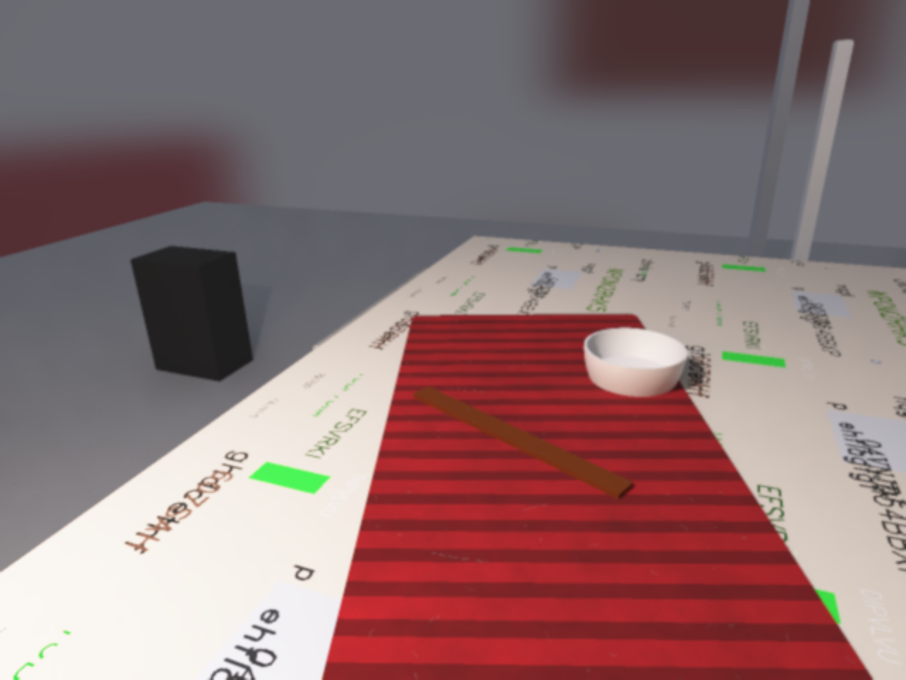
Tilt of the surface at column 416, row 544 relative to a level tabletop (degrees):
0
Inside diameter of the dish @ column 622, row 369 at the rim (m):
0.102
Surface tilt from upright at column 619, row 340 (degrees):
10
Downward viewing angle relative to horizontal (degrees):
23
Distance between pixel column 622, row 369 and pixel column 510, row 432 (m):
0.142
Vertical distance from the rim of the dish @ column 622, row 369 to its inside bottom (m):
0.032
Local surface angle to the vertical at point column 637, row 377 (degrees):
8
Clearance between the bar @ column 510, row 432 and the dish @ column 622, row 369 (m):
0.124
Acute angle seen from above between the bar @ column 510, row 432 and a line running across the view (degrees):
45
